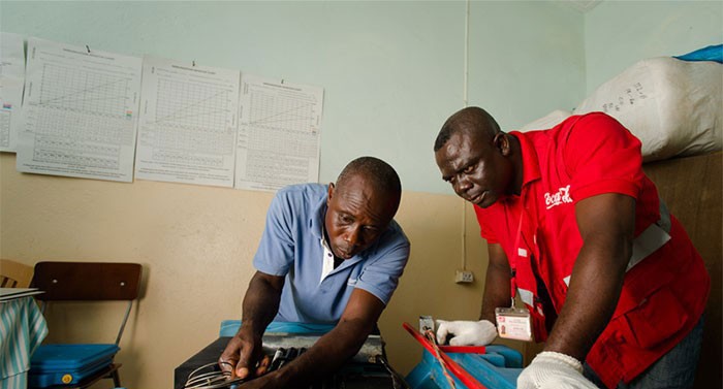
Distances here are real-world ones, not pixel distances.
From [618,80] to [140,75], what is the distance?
2.17 m

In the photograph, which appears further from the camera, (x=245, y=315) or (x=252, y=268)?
(x=252, y=268)

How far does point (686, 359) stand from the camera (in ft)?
3.19

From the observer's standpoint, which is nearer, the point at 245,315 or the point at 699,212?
the point at 245,315

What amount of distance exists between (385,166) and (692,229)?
121 centimetres

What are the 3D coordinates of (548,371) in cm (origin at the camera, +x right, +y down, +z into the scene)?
(32, 31, 61)

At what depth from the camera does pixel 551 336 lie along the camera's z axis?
2.21 ft

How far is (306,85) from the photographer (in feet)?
6.32

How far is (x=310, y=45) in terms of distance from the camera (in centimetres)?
196

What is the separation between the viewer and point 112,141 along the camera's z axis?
164cm

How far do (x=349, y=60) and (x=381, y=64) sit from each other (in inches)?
7.6

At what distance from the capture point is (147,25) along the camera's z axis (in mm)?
1747

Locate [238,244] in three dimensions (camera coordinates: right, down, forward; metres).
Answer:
(-0.62, 0.25, 1.76)

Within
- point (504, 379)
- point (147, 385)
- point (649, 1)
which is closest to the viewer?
point (504, 379)

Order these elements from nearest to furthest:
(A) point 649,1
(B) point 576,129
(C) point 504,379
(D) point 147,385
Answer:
(C) point 504,379
(B) point 576,129
(D) point 147,385
(A) point 649,1

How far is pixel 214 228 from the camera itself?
1.74 meters

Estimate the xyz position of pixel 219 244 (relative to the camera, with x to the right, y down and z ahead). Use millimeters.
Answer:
(-704, 246, 1740)

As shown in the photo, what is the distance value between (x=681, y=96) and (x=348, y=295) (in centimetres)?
139

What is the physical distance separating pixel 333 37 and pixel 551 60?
1.51 m

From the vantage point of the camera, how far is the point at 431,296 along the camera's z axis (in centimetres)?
198

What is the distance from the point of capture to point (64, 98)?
160 cm

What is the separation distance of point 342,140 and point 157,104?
93 centimetres
